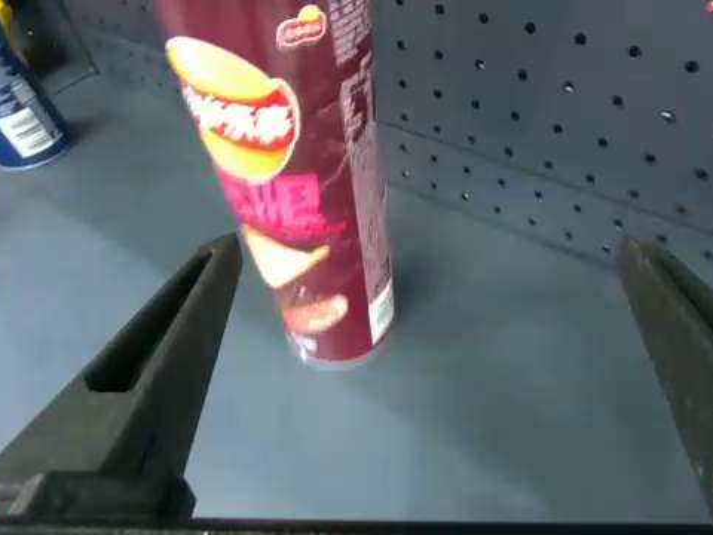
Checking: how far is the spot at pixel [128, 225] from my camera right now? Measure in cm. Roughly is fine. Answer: I'd say 37 centimeters.
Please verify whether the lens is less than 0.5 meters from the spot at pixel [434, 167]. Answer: yep
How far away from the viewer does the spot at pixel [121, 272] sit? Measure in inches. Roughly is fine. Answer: Around 14 inches.
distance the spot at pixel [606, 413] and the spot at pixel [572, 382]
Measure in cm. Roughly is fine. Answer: It comes to 2 centimeters.
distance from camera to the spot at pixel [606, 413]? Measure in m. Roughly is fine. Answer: 0.25 meters, roughly.
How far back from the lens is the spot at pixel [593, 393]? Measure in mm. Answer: That's 254 millimeters.
